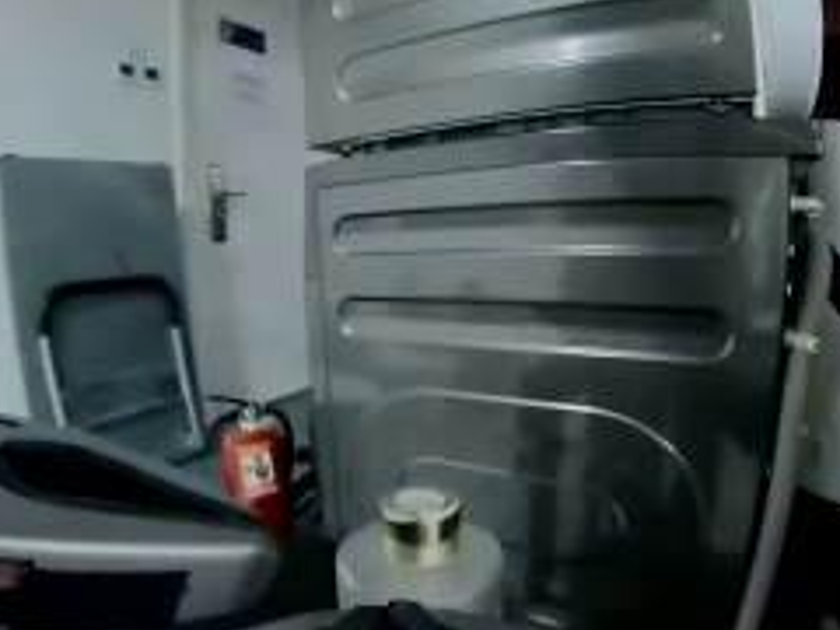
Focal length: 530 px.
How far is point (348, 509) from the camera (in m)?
0.664
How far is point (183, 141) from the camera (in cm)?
198.4
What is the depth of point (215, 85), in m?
2.075
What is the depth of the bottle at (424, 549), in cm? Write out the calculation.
Actual size ≈ 6.2 cm
Opposite edges: (341, 545), (502, 553)
Size in pixels = √((502 - 341)² + (553 - 545)²) = 161 px
Distance = focal length · actual size / size in pixels = 530 · 6.2 / 161 = 20.4 cm
